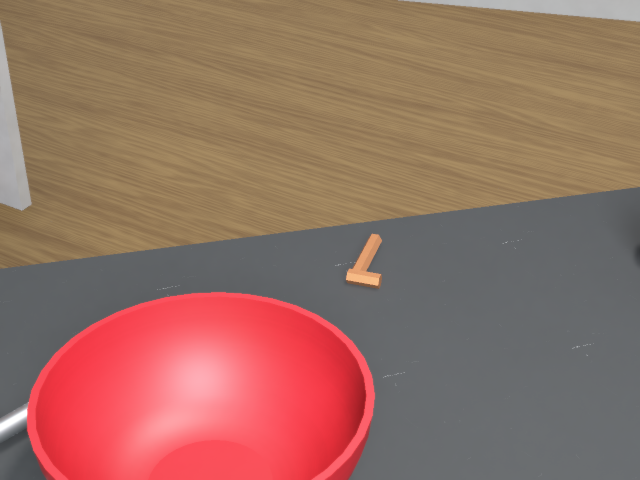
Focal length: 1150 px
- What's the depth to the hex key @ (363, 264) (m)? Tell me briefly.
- Estimated at 0.568 m.
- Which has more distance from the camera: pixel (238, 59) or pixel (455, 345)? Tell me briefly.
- Pixel (238, 59) is further away.
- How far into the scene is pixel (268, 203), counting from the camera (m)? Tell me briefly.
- About 2.979 m from the camera.
